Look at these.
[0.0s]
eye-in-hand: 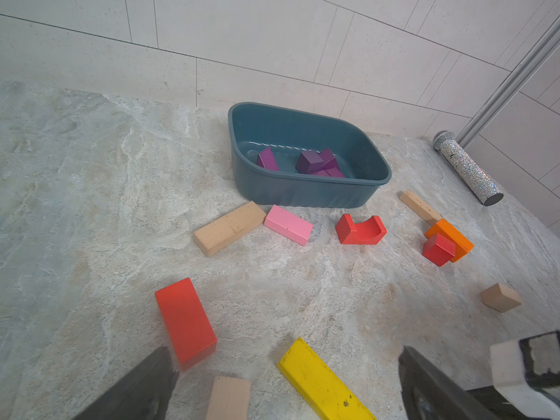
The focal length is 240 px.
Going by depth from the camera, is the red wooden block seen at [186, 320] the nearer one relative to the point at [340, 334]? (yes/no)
Yes.
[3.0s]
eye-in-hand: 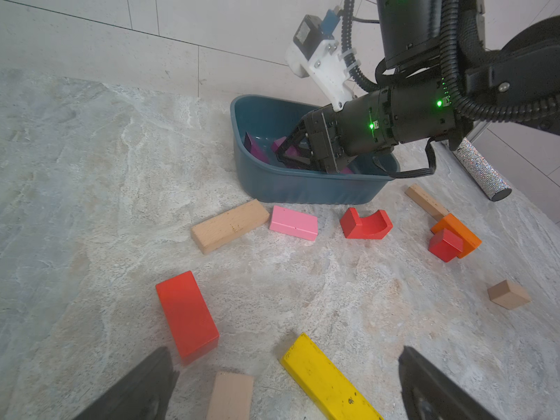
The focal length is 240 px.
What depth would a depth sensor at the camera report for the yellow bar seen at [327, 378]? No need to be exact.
Depth: 195 millimetres.
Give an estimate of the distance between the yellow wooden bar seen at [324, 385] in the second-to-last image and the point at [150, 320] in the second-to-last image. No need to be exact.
The distance is about 162 millimetres.
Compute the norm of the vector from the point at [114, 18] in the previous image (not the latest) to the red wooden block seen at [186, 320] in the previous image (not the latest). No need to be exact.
~422 millimetres
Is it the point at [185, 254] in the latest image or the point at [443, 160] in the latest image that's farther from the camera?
the point at [443, 160] in the latest image
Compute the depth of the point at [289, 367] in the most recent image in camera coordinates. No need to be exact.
198 millimetres or so.
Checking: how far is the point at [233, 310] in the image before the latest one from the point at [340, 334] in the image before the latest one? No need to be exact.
Approximately 116 millimetres.
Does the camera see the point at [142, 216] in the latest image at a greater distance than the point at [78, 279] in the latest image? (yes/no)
Yes.
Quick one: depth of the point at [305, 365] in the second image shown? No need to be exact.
About 198 millimetres.
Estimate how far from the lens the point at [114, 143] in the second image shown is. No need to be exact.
318 millimetres.
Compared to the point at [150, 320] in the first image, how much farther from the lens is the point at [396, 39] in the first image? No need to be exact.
Estimated 278 millimetres.
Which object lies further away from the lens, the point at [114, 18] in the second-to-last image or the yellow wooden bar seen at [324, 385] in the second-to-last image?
The point at [114, 18] in the second-to-last image sits farther back.
